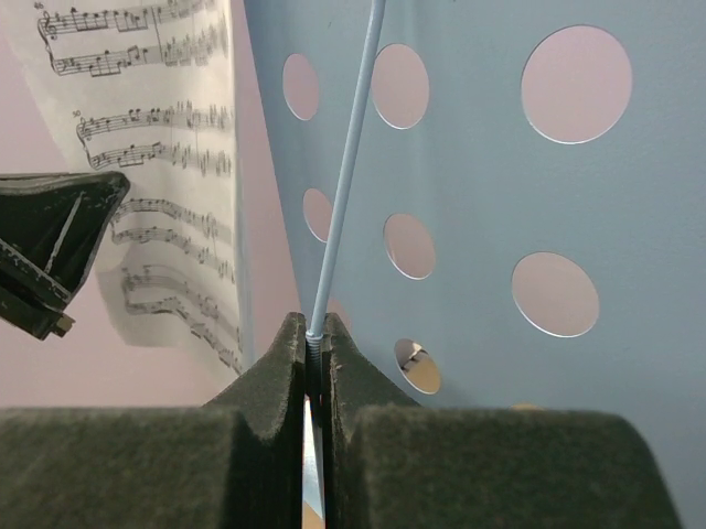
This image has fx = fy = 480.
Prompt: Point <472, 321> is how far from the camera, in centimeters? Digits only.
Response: 12.8

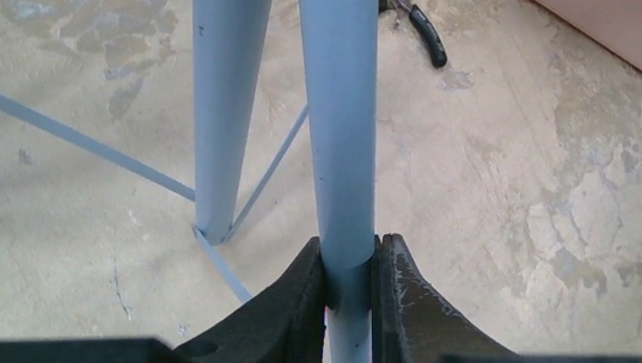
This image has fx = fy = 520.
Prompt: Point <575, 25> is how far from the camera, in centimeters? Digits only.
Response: 45.3

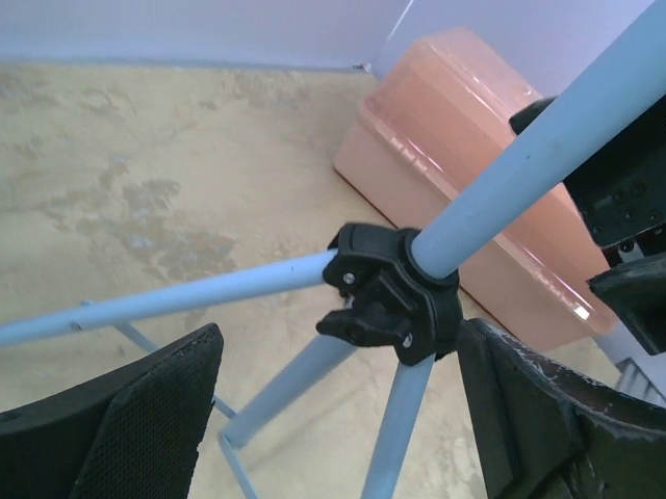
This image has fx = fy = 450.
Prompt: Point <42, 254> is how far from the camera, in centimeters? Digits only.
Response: 37.8

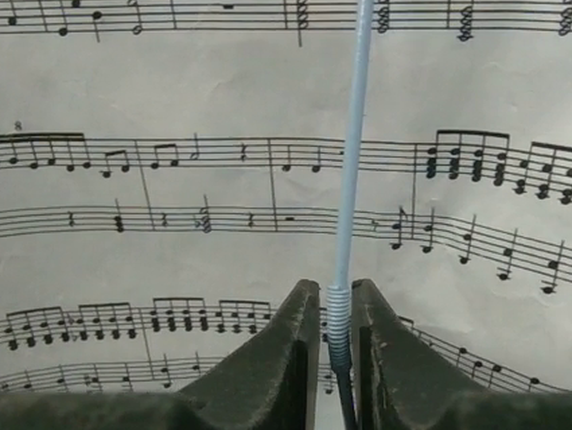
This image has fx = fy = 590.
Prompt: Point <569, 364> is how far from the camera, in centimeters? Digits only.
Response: 12.7

